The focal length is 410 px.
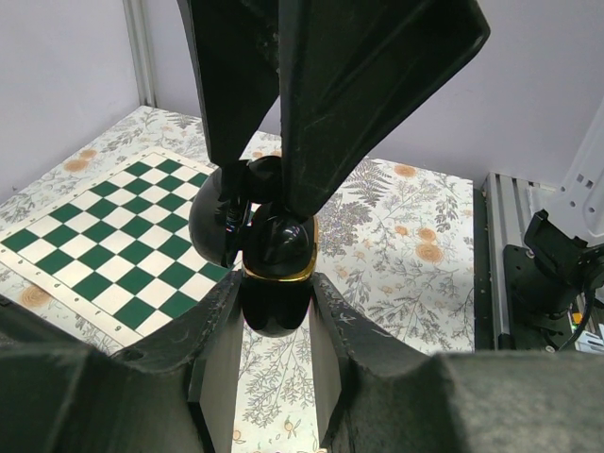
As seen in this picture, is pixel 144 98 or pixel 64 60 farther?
pixel 144 98

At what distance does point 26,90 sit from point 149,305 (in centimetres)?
40.5

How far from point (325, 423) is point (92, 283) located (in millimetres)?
492

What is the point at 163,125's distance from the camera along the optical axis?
32.44 inches

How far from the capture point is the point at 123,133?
785 mm

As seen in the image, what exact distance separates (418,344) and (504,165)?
457 millimetres

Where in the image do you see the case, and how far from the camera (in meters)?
[275, 302], 0.118 meters

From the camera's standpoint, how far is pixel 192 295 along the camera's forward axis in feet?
1.658

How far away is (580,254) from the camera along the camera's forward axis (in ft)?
1.436

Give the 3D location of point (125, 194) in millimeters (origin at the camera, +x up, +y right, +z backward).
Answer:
(51, -286, -641)

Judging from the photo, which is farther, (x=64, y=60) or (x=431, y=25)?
(x=64, y=60)

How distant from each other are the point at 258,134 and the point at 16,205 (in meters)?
0.445

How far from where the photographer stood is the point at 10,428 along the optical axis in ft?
0.094

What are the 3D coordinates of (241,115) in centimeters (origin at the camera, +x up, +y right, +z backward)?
(5.1, -2.8, -18.5)

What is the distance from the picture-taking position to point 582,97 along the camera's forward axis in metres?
0.675

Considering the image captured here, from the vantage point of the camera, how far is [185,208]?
631 millimetres

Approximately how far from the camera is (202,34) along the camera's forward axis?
0.518 feet

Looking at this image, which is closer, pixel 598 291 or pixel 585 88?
pixel 598 291
